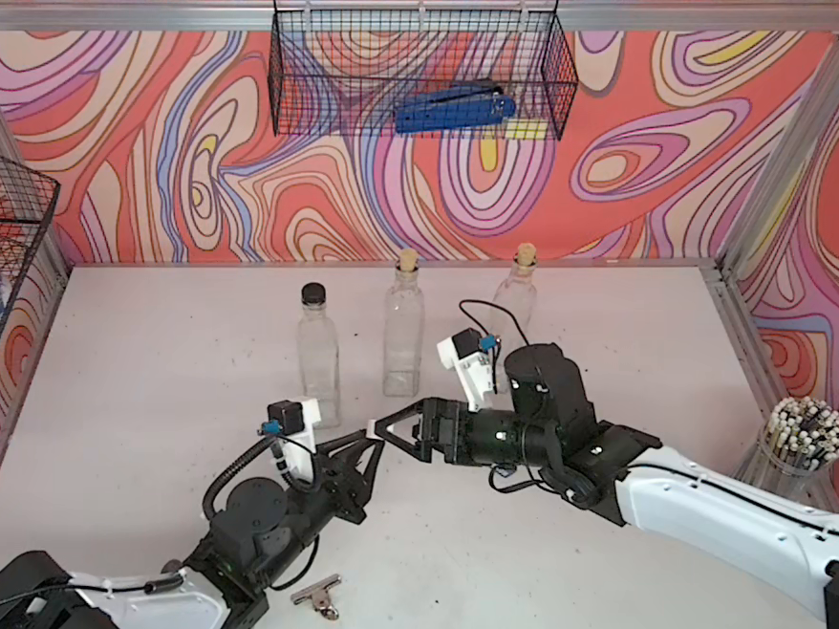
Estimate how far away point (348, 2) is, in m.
0.915
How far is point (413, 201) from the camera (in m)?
1.172
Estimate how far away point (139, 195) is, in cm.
116.0
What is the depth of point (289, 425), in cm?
71.6
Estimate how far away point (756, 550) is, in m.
0.506
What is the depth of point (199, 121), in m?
1.055
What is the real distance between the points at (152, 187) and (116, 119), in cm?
12.8
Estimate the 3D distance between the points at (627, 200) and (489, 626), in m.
0.711
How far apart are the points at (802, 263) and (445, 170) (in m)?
0.566
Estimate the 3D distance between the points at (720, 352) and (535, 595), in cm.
52.5
